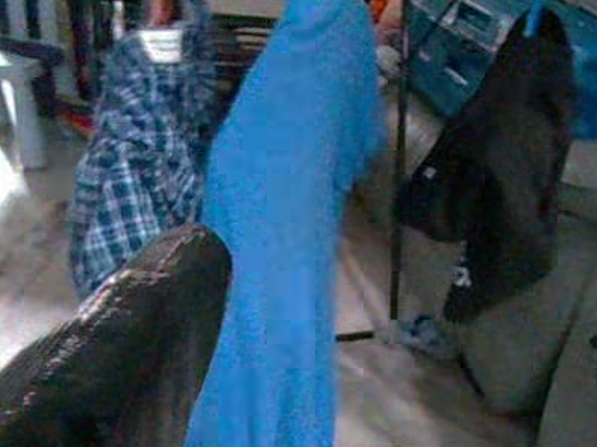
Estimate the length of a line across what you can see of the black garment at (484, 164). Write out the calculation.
Actual span ≈ 14.7 cm
Edges: (427, 156), (560, 175)
Apparent span = sqrt((560 - 427)^2 + (175 - 156)^2) = 134 px
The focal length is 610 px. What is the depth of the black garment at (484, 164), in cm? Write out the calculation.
Depth = focal length * actual span / apparent span = 610 * 14.7 / 134 = 66.9 cm
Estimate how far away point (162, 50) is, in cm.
46.4
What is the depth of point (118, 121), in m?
0.436
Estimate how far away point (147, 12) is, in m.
0.497
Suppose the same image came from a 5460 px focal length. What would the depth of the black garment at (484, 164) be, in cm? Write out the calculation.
Depth = focal length * actual span / apparent span = 5460 * 14.7 / 134 = 599.0 cm
